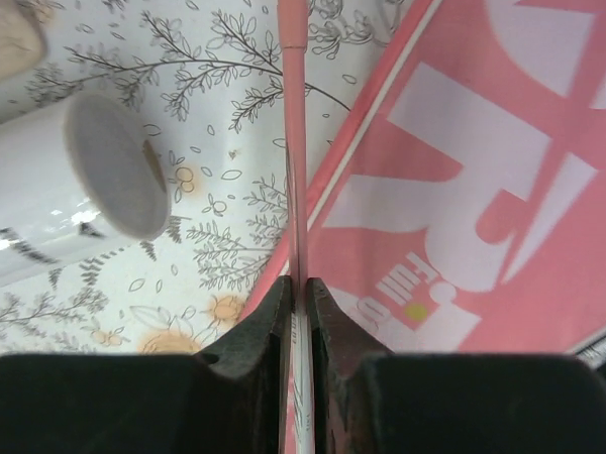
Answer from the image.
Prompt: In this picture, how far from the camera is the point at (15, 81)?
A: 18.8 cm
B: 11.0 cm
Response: A

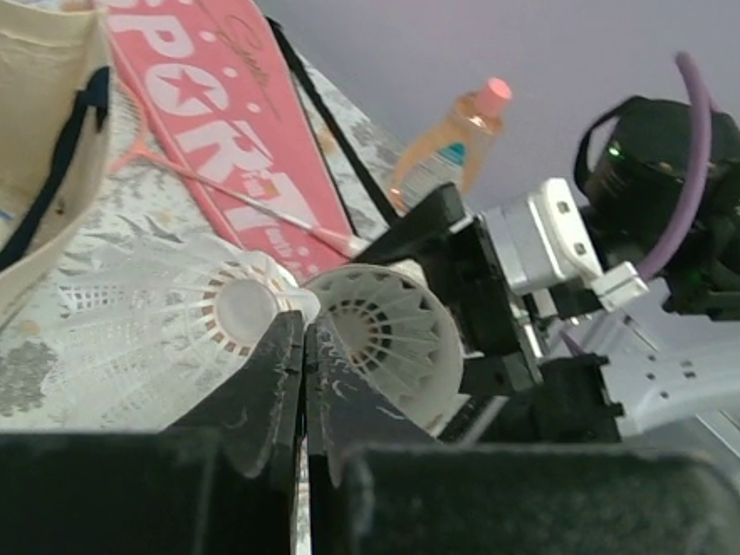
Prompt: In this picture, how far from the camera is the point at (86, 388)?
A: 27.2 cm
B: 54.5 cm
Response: B

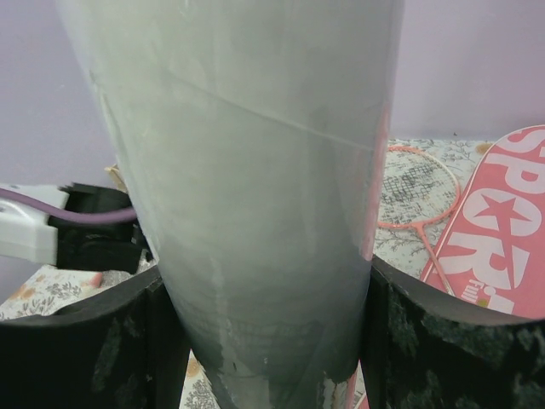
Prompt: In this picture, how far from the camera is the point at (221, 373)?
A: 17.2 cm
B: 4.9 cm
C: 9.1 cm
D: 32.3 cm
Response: C

